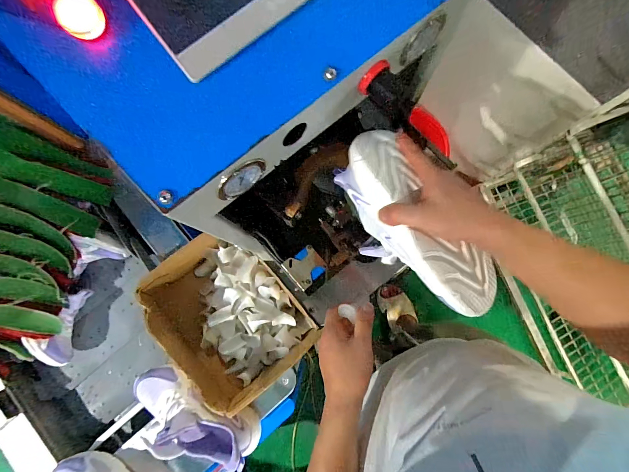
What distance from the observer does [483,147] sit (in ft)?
3.712

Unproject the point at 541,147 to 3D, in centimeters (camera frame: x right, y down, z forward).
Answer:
(65.4, -25.6, 90.5)

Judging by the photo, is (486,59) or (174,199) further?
(486,59)

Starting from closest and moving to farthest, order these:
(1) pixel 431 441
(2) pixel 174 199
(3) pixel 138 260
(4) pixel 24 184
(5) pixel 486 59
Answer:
(2) pixel 174 199 < (1) pixel 431 441 < (4) pixel 24 184 < (3) pixel 138 260 < (5) pixel 486 59

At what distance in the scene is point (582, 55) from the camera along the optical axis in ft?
2.255

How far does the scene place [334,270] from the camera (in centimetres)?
70.4

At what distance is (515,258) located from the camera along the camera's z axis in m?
0.370

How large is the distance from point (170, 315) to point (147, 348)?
21.8 cm

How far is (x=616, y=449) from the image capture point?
0.218 metres

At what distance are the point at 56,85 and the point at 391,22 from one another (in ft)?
0.900

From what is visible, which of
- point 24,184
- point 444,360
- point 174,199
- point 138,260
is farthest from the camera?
point 138,260

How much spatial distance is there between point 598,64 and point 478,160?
1.713ft

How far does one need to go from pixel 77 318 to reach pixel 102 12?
2.515ft

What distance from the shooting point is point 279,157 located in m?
0.328

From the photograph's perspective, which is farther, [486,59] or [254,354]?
[486,59]

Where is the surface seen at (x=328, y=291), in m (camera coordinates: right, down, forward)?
(0.032, 0.123, 0.694)

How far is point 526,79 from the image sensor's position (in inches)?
32.61

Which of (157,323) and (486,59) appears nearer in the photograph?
(157,323)

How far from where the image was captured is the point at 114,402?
789 millimetres

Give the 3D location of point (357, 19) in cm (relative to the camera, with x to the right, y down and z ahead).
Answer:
(3.7, -18.7, 27.1)

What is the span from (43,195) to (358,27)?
73.2 cm

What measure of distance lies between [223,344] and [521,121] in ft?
3.325

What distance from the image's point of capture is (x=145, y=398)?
65.5 cm
